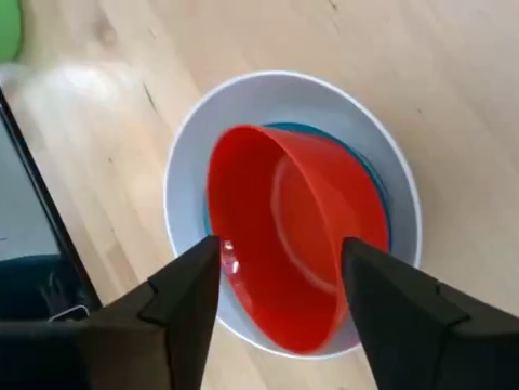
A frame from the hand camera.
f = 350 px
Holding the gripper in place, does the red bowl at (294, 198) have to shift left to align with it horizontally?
Yes.

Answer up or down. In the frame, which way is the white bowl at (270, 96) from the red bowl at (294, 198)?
up

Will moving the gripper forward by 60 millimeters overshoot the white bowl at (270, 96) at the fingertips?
No.

